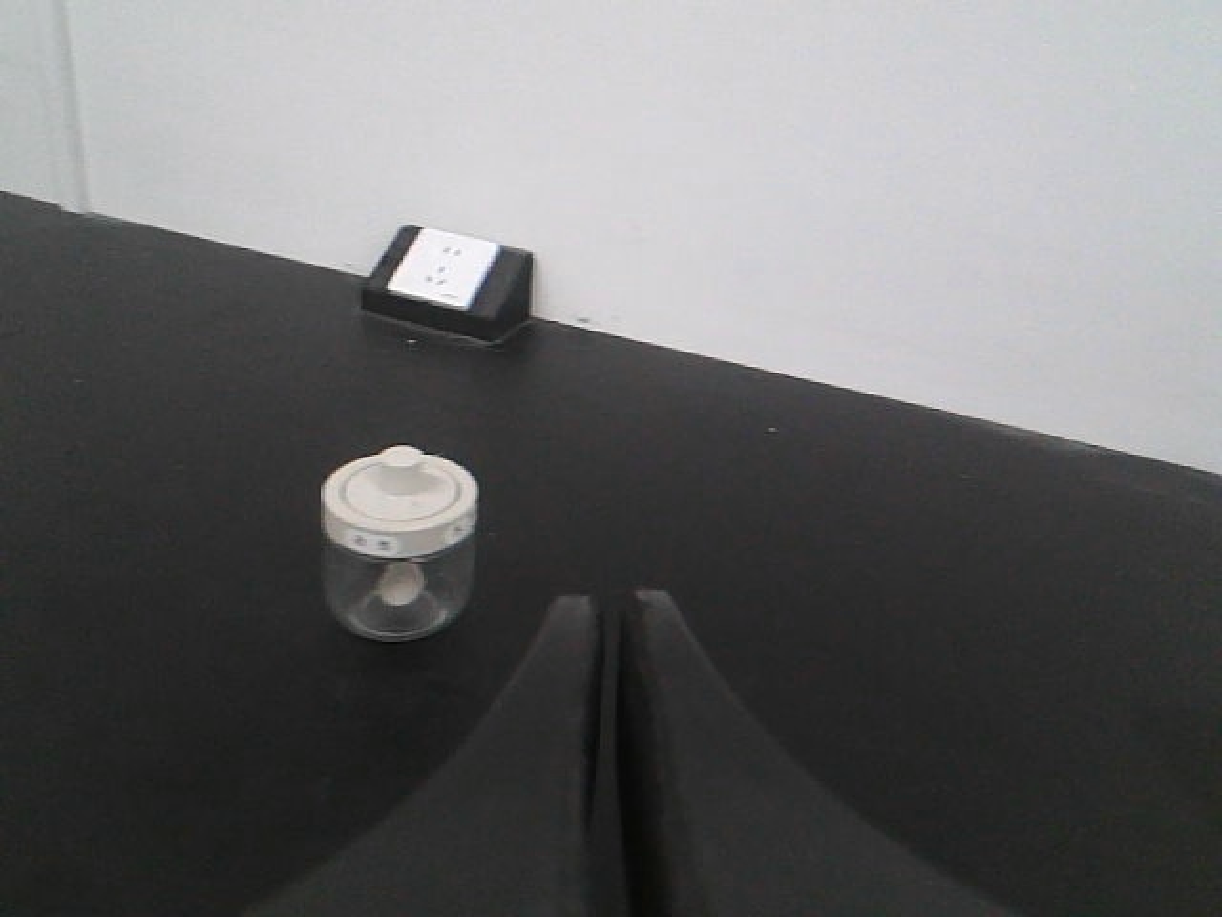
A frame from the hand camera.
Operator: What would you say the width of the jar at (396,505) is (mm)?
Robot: 76 mm
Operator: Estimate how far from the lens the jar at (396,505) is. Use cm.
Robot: 48.4 cm
